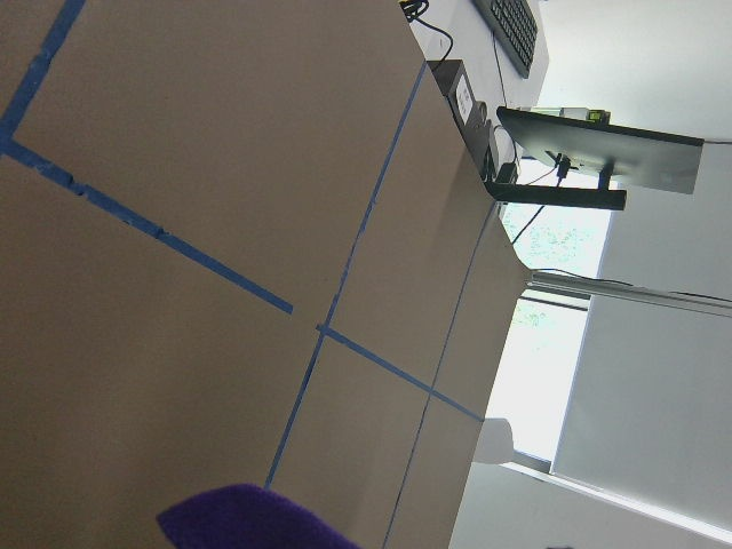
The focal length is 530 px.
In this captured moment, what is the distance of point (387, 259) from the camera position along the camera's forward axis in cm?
73.9

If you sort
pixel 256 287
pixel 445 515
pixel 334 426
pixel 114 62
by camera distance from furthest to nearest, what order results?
pixel 445 515 > pixel 334 426 > pixel 256 287 > pixel 114 62

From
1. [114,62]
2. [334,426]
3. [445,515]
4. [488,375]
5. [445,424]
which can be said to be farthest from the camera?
[488,375]

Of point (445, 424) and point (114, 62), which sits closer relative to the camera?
point (114, 62)

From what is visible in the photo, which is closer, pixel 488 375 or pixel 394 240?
pixel 394 240

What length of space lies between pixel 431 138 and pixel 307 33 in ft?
1.018

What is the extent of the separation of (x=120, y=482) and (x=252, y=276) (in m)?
0.208

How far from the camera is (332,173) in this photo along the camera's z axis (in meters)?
0.595

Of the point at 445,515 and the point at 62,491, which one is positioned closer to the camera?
the point at 62,491

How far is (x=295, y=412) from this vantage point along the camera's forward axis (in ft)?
2.027

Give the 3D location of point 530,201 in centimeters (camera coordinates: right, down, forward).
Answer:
(34.3, -15.7, 111.1)

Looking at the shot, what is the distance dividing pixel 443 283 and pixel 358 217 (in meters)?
0.312

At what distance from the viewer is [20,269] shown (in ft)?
1.098

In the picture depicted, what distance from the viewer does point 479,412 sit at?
1239 mm

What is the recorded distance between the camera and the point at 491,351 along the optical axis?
1.238m

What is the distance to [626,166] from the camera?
0.994 m

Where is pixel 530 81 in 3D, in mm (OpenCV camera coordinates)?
(442, -525, 1429)

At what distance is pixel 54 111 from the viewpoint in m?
0.336

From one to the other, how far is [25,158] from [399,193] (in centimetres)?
48.2

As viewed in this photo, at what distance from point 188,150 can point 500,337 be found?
100.5cm

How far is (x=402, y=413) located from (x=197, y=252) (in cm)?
53.2

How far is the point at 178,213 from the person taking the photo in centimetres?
43.0

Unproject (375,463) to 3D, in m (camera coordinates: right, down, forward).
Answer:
(0.015, 0.292, 0.828)
